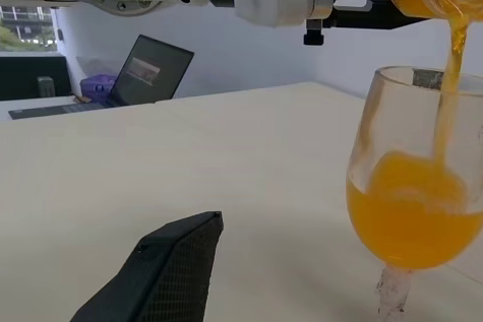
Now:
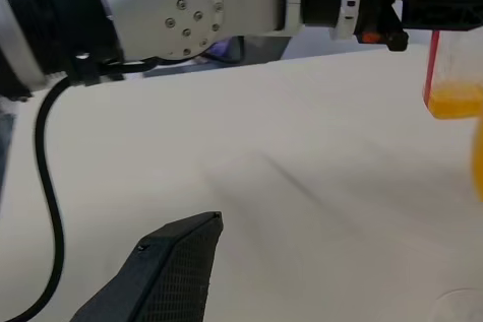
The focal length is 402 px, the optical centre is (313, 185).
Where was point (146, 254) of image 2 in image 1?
on the gripper
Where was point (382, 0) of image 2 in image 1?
moved
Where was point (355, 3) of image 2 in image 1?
moved
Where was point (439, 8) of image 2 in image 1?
moved
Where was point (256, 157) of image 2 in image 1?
[147, 202]
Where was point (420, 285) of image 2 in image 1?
out of view
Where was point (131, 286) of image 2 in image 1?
on the gripper
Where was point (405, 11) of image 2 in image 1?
moved
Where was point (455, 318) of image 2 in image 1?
out of view
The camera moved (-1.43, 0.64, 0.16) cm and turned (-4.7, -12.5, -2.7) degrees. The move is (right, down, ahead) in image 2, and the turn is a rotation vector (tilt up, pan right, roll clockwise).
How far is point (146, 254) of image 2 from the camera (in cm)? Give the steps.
Match in image 1: it moves with the camera, so can't triangulate
Estimated depth ≈ 7.3 cm
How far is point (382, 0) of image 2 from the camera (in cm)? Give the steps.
Match in image 1: it moved, so can't triangulate
Estimated depth ≈ 24.0 cm
